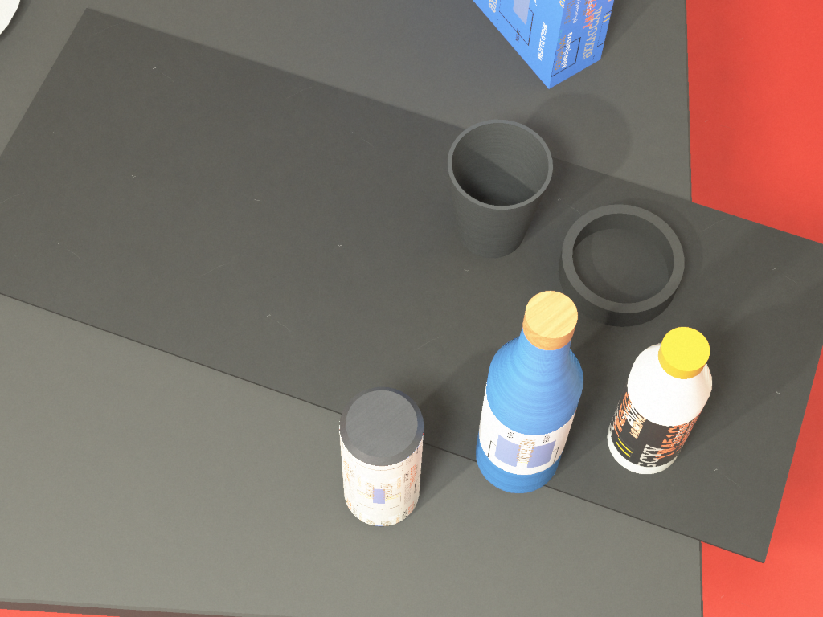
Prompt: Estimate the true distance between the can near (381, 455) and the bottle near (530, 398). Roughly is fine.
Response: 0.10 m.

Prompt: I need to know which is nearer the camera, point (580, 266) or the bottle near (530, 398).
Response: The bottle near (530, 398).

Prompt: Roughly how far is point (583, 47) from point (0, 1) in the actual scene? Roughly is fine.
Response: 0.48 m.

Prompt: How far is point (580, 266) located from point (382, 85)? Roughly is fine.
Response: 0.23 m.

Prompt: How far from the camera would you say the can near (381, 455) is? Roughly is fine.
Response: 0.89 m.

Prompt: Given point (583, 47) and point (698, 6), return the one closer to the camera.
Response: Point (583, 47).

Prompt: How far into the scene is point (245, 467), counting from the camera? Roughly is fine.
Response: 1.03 m.

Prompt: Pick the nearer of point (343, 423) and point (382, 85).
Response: Point (343, 423).

